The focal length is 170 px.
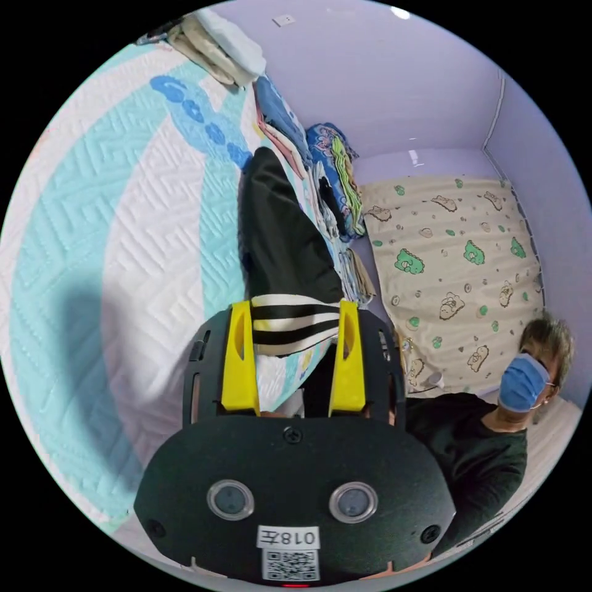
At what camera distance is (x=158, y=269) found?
4.39 inches

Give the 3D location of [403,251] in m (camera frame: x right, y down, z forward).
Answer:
(0.972, -0.455, 1.388)

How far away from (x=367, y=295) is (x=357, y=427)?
4.426ft

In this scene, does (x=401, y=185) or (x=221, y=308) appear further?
(x=401, y=185)

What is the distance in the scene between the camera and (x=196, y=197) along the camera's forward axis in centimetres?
15.7

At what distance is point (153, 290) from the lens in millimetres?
105

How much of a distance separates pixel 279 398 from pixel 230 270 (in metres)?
0.224

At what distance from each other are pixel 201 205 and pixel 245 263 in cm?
9.4

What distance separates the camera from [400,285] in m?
1.423

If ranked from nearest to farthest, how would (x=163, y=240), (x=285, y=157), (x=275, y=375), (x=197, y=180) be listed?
1. (x=163, y=240)
2. (x=197, y=180)
3. (x=275, y=375)
4. (x=285, y=157)

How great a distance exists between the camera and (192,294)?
0.460 ft

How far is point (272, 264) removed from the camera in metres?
0.223

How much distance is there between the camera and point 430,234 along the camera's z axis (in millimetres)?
1276

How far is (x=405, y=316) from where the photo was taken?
1.432m

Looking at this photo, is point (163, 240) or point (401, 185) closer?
point (163, 240)

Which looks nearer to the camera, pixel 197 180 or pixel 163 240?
pixel 163 240

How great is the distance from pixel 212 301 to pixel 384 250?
1.633m

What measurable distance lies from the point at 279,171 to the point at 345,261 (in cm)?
110.3

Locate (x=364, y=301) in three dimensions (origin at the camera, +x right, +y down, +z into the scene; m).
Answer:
(0.528, -0.001, 1.326)

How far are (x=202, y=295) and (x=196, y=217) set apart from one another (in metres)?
0.087

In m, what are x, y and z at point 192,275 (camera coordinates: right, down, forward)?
(-0.099, -0.024, 0.144)

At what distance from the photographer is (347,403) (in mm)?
62

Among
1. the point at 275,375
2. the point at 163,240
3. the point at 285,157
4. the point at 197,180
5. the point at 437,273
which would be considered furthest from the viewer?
the point at 437,273
